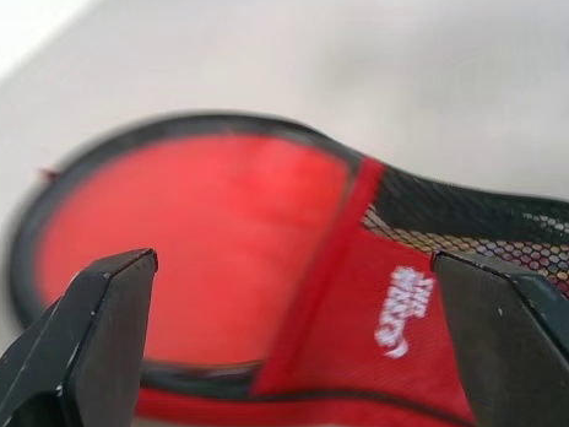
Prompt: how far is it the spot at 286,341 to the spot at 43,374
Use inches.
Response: around 5.3in

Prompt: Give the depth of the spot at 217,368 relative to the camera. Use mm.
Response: around 182mm

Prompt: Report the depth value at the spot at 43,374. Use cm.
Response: around 5.9cm

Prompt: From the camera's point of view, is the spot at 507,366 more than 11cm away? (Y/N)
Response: N

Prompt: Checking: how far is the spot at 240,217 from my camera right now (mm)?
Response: around 250mm

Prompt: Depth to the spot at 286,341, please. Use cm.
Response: around 18.7cm

